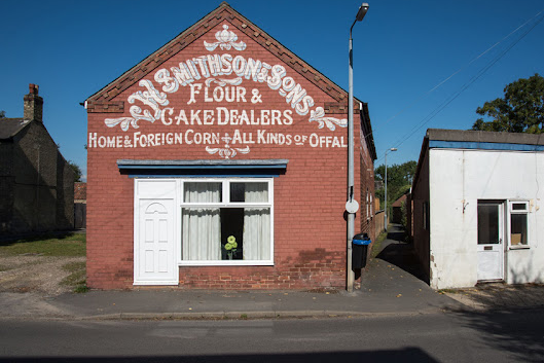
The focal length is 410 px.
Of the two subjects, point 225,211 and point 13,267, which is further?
point 13,267

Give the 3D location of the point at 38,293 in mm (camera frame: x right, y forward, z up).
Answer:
(-5795, 10451, -2788)

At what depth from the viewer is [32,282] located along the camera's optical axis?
38.5 ft

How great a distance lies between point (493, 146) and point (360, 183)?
3.82m

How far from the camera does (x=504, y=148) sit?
11409 mm

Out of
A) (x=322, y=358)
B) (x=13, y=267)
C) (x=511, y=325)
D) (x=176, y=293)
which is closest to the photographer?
(x=322, y=358)

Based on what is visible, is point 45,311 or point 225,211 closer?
point 45,311

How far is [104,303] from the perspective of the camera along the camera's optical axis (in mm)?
9403

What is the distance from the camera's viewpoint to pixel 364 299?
9670 millimetres

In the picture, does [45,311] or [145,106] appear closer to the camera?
[45,311]

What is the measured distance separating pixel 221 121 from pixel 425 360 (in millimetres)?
7411

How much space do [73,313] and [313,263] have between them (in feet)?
18.2

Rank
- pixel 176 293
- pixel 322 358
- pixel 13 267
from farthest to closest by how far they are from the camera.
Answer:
1. pixel 13 267
2. pixel 176 293
3. pixel 322 358

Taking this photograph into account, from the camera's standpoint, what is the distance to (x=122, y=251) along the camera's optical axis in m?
10.7

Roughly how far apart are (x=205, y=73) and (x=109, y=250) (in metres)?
5.20

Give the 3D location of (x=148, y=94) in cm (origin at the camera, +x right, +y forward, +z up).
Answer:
(-321, 1093, 228)

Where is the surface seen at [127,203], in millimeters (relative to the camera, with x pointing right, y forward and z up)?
(-3746, 10827, -560)

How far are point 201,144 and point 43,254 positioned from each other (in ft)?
38.2

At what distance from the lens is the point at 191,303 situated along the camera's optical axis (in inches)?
364

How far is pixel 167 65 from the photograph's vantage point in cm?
1096

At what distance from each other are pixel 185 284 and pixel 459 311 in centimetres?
662

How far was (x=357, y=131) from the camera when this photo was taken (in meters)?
11.1

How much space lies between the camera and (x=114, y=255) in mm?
10724
